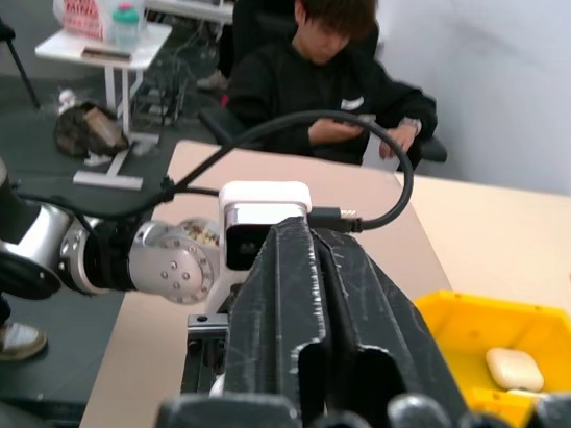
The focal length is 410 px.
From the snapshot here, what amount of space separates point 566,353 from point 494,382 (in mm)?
71

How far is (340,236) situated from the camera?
81mm

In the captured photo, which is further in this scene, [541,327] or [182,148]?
[182,148]

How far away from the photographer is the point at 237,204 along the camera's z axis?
0.217 meters

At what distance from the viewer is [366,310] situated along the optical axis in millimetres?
64

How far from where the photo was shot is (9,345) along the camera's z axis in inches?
41.81

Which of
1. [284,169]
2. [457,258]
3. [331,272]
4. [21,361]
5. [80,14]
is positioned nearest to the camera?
[331,272]

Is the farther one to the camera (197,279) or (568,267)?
(568,267)

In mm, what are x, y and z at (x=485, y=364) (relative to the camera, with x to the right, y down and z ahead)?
(205, 155, 425)

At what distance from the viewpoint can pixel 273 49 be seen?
1109 millimetres

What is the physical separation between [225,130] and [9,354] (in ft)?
2.682

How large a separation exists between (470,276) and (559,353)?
6.36 inches

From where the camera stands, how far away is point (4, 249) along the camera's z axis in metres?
0.291

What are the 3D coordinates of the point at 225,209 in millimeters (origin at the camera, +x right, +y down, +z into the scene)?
(-32, -2, 219)

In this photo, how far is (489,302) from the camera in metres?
0.405

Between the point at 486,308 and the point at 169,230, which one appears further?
the point at 486,308

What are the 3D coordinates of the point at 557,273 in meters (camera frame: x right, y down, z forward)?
(0.394, 0.086, 0.598)

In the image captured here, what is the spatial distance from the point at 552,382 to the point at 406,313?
0.430 m

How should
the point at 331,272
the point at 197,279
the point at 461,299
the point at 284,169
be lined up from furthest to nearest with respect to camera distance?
the point at 284,169, the point at 461,299, the point at 197,279, the point at 331,272

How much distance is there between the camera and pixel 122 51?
4.644 feet

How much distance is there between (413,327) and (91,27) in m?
1.649

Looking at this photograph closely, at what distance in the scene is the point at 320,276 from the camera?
0.224ft

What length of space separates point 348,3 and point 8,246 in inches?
37.84
